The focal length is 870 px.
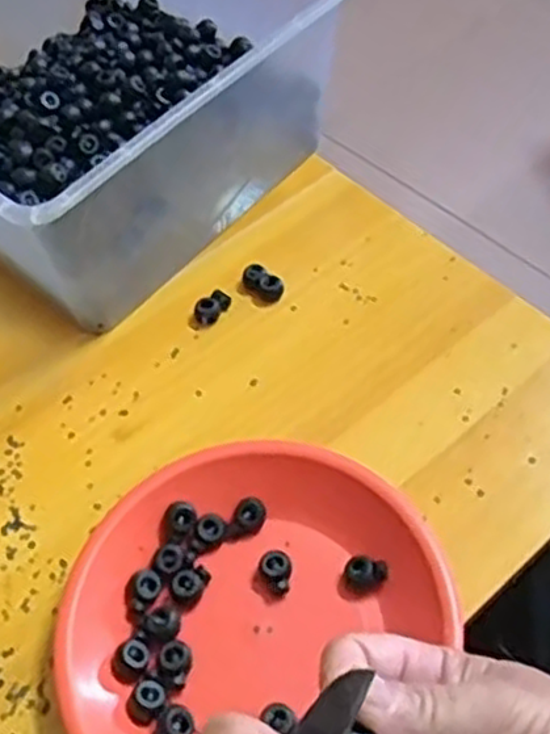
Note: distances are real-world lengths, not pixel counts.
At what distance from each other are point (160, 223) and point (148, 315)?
2.53 inches

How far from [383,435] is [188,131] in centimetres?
24.4

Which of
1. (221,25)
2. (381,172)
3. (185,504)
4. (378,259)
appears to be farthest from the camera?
(381,172)

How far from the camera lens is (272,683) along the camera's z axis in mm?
448

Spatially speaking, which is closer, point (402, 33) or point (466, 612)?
point (466, 612)

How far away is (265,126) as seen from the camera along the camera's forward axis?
2.004ft

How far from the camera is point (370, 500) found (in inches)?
18.97

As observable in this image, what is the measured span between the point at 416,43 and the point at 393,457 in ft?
3.628

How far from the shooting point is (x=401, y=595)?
0.469 metres

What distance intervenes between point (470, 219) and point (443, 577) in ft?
2.848

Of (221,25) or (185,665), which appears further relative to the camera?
(221,25)

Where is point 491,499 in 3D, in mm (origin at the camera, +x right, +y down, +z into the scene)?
(122, 74, 502)

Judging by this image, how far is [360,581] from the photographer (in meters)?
0.471

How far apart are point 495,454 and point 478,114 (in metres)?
0.945

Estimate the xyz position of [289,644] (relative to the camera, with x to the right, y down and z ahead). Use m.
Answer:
(0.007, 0.141, 0.461)

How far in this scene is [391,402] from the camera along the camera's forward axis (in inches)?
21.31

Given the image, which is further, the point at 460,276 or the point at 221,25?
the point at 221,25

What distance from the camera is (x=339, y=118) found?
1.379 metres

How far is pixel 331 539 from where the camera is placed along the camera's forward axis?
1.604 ft

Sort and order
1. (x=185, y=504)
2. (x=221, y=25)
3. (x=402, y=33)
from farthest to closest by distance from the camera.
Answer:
(x=402, y=33), (x=221, y=25), (x=185, y=504)

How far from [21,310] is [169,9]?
28.3 centimetres

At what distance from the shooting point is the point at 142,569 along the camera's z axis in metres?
0.480

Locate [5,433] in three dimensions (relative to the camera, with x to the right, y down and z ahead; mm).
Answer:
(-169, 41, 550)
